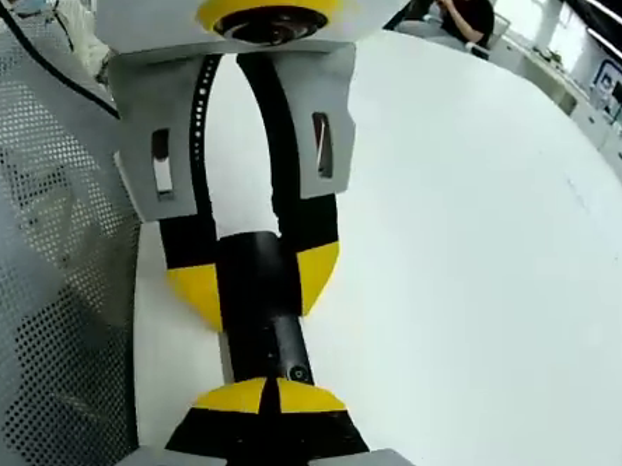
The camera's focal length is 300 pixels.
How far into the scene is the remote control @ (268, 332), counting from the camera?
a) 449 millimeters b) 258 millimeters c) 148 millimeters

c)

How far would I have to move to get from the point at (356, 417) to the remote control @ (268, 332) in a straight line?
a) 70 millimeters b) 135 millimeters

a)

What is the depth value of the point at (471, 378)?
a) 159 millimeters b) 228 millimeters

a)

Distance from camera to the point at (436, 83): does it exceed 640 millimeters?
a) No b) Yes

a)

